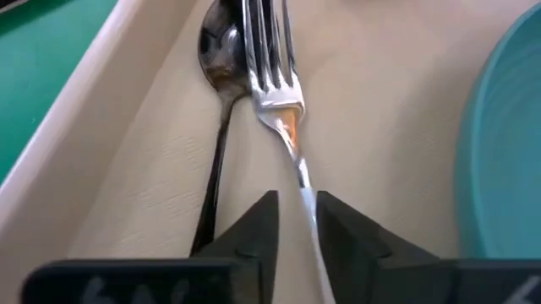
> How far back from the lens is the spot at <174, 133>? Roughly is fine. Spell it out.
thirteen centimetres
> How far is the spot at <73, 74> away from the spot at <295, 210>? Roughly is fine. Spell it out.
eleven centimetres
> How far back from the spot at <342, 290> is the spot at <293, 138> along the optical axis? Roughly is fine. Spell it out.
six centimetres
> What depth would a depth sensor at the camera report for the spot at <502, 114>? Roughly is fine. Spell it out.
fifteen centimetres
> Is the spot at <365, 149> set back farther from the camera than the spot at <73, 74>? (Y/N)
Y
> Give me the direct distance from the spot at <174, 133> to the spot at <365, 149>. Roughly is fine. Spell it out.
ten centimetres
> I need to know: is the spot at <295, 210> over 25 centimetres from the camera? (Y/N)
N
